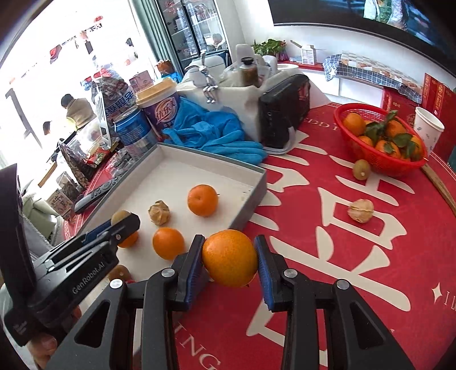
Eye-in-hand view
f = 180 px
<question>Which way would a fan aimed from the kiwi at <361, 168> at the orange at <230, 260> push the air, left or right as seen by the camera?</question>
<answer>Left</answer>
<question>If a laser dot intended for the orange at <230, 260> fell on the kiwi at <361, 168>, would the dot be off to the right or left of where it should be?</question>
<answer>Right</answer>
